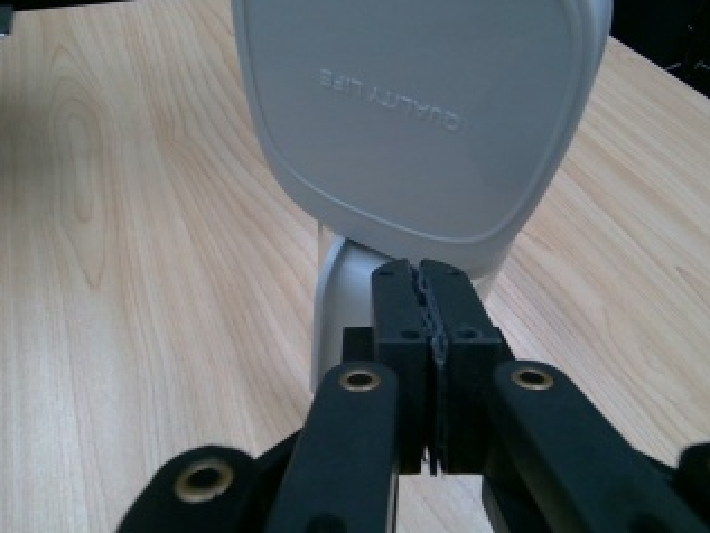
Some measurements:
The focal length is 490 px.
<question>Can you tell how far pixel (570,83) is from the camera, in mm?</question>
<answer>~91 millimeters.</answer>
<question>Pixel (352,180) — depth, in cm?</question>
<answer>~12.7 centimeters.</answer>
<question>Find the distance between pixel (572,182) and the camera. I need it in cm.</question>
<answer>~31.2 centimeters.</answer>
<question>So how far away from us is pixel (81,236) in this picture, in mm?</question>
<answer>~259 millimeters.</answer>
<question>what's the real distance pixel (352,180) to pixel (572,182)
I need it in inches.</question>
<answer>~9.3 inches.</answer>
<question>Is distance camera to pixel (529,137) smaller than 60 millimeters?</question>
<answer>Nope.</answer>
